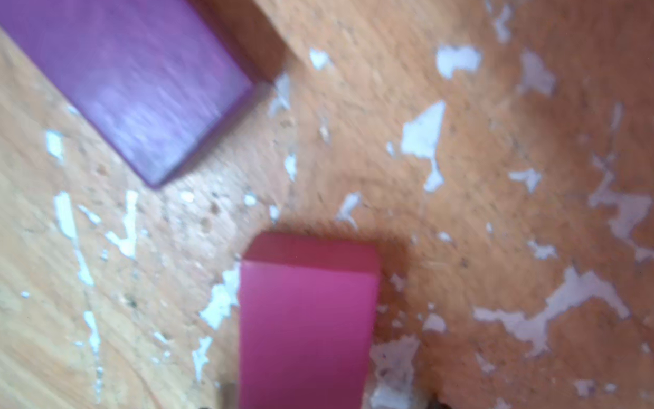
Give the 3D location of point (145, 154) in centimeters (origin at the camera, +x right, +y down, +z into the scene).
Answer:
(-3.4, -0.8, 6.7)

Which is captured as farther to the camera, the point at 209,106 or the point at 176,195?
the point at 176,195

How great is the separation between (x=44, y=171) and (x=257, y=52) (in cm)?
5.8

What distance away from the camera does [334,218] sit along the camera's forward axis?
3.30 inches

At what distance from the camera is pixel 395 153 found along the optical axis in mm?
79

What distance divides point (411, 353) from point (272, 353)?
0.125 feet

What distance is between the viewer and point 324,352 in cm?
7.5

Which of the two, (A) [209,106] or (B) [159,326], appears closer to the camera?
(A) [209,106]

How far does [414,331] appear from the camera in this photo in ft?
0.29

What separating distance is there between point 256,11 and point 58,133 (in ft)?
0.17

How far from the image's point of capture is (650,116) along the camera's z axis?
2.94 inches

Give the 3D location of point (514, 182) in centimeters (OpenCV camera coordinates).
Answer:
(4.1, -0.4, 7.9)

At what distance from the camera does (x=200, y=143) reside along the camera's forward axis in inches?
2.62

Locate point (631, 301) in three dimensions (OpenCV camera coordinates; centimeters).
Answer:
(7.3, 2.2, 8.5)

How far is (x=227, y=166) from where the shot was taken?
0.08 meters

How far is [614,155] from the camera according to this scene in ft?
0.25

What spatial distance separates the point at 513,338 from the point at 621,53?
6.2 centimetres

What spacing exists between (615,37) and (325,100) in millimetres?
58

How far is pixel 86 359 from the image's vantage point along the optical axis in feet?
0.32

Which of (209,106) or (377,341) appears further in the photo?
(377,341)

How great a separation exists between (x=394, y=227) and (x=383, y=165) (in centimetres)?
1.4
